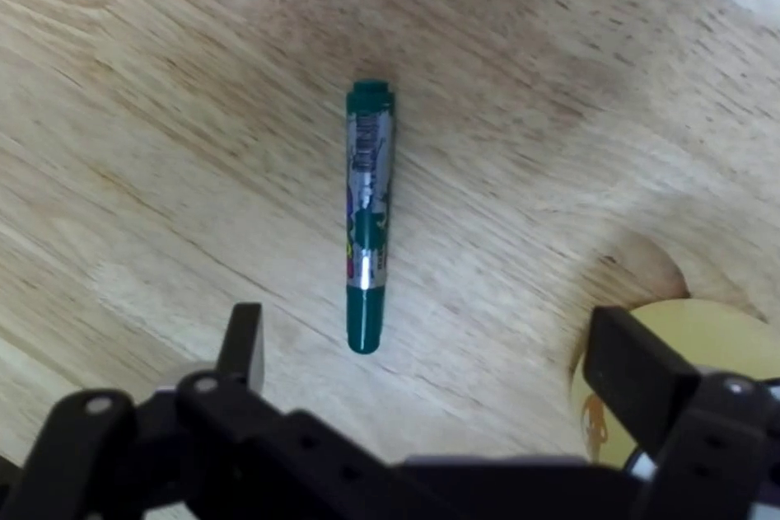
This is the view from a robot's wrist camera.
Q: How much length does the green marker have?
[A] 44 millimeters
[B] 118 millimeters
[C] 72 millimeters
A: [B]
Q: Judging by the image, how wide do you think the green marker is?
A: 17 millimeters
